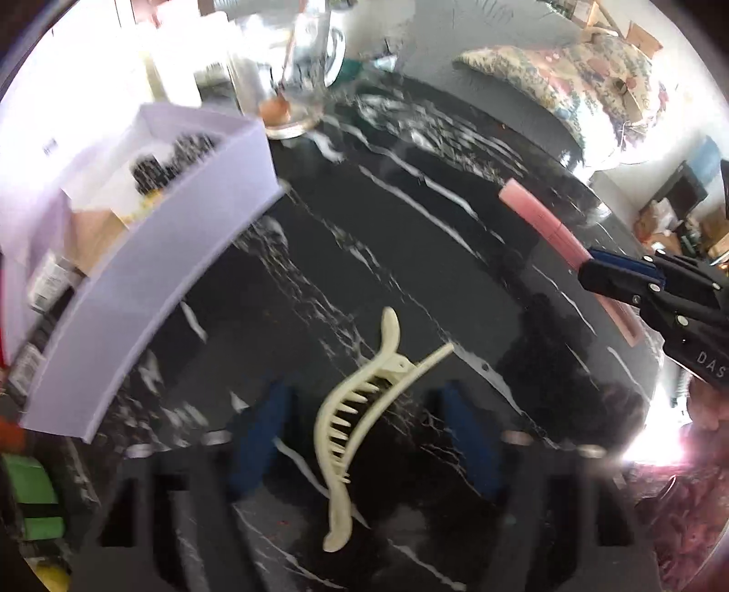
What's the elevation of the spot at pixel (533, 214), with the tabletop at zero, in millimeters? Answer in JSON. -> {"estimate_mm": 36}
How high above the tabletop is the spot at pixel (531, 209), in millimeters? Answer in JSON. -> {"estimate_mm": 37}
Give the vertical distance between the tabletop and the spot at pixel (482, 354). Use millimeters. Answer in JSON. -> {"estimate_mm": 0}
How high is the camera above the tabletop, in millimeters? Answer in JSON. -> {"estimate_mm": 133}
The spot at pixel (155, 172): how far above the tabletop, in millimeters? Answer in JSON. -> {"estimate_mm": 26}
